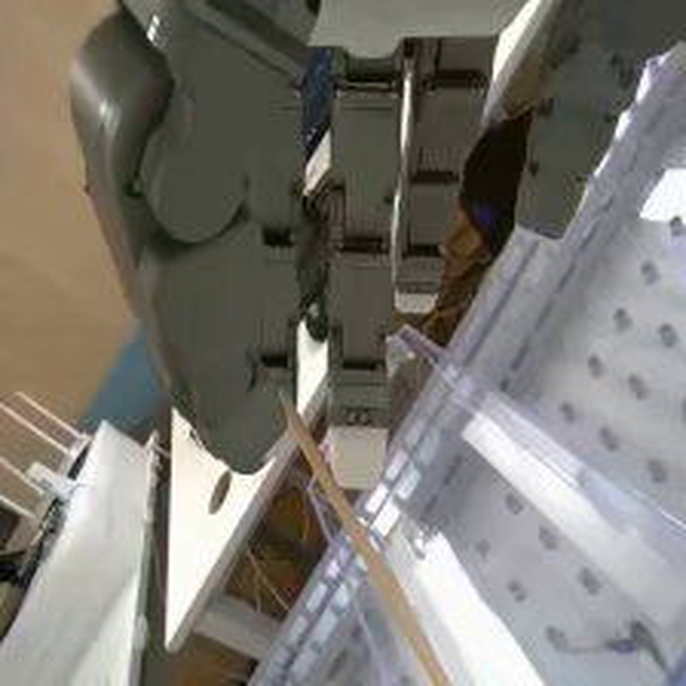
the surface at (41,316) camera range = 226 cm.
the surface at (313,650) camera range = 28 cm.
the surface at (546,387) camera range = 24 cm.
